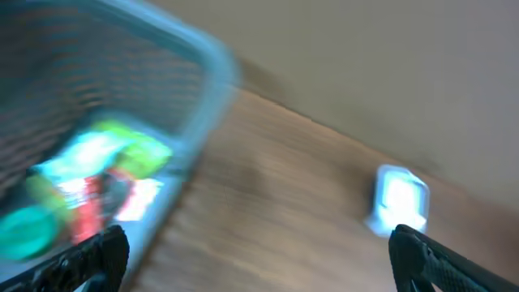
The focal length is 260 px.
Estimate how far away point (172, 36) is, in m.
0.341
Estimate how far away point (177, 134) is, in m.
0.528
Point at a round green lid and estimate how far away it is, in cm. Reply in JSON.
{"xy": [23, 231], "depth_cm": 39.9}
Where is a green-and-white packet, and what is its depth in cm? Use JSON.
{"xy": [102, 154], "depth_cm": 46.2}
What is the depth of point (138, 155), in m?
0.485
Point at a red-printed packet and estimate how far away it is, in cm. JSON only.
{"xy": [96, 199], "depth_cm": 42.5}
